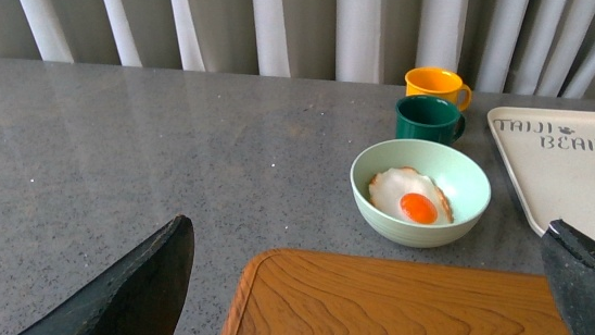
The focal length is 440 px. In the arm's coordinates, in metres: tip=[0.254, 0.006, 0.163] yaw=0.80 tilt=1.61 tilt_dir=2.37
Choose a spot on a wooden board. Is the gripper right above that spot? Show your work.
Wooden board: pixel (319, 323)
Going straight down, the gripper lands: below the picture
Gap right in the picture ≈ -0.007 m
Gap up in the picture ≈ 0.141 m
Picture right, in the arm's axes = (cos(yaw), sin(yaw)) = (cos(0.80), sin(0.80)) = (0.697, 0.717)
Picture up, in the arm's axes = (-sin(yaw), cos(yaw)) = (-0.717, 0.697)
Move = gap right · picture right + gap up · picture up = -0.007 · (0.697, 0.717) + 0.141 · (-0.717, 0.697) = (-0.106, 0.093) m
New position = tip + move = (0.254, 0.006) + (-0.106, 0.093) = (0.148, 0.099) m
Distance to move = √((-0.106)² + 0.093²) = 0.141 m
Lined up (within 0.02 m)? 0.141 ≥ 0.02, so no
